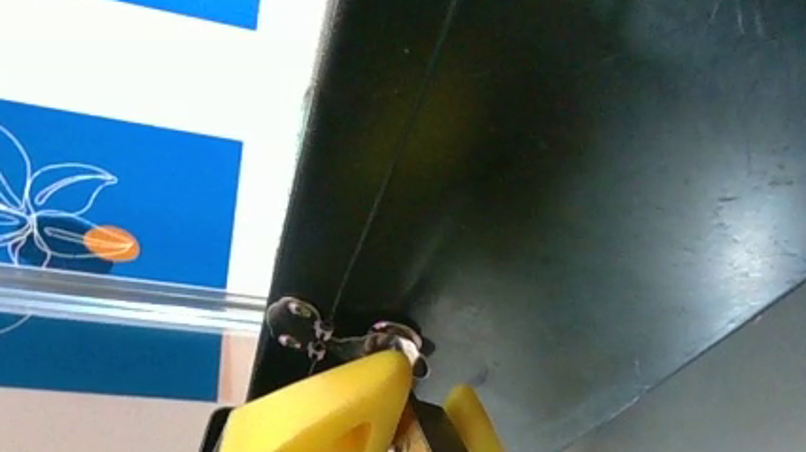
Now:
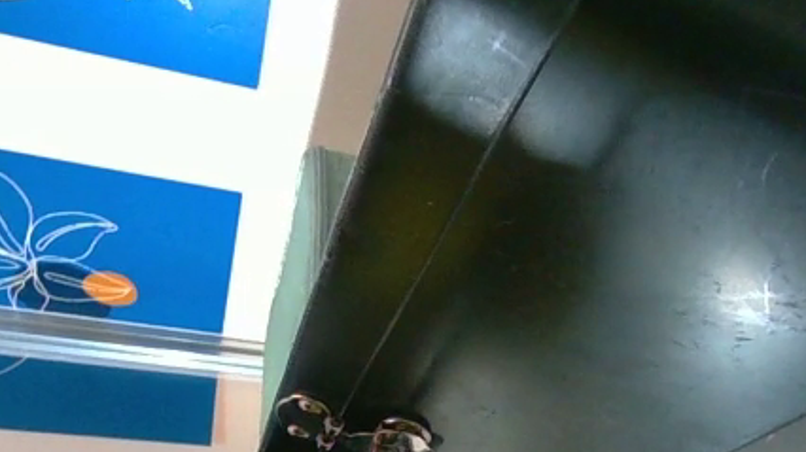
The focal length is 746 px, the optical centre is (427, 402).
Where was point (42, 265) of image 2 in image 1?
[42, 220]
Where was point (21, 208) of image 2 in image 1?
[19, 161]
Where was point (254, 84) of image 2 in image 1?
[252, 24]
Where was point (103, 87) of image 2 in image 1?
[97, 30]
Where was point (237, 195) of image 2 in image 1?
[238, 144]
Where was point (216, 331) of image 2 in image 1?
[220, 287]
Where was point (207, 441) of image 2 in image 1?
[213, 397]
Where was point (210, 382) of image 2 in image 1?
[216, 339]
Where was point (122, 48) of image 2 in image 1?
out of view
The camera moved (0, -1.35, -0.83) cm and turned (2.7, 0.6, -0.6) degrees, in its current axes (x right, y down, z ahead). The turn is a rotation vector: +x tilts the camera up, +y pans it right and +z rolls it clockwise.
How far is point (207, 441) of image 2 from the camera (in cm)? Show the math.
In image 1: (213, 397)
Lens distortion: small
Corrected for the turn = (213, 397) rotated by (-2.7, -0.6, 0.6) degrees = (204, 430)
Disparity in y = 430 − 441 = -11 px
Pixels from centre = 430 − 402 = 28 px
Depth = (focal length × move down − pixels from centre × move ahead) / disparity = (746 × (-1.35) − 28 × (-0.83)) / (-11) = (-1007.1 − (-23.24)) / (-11) = -983.86 / (-11) = 89.4 cm
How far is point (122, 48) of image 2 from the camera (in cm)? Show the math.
In image 1: out of view, so can't triangulate
Depth ≈ 60.6 cm
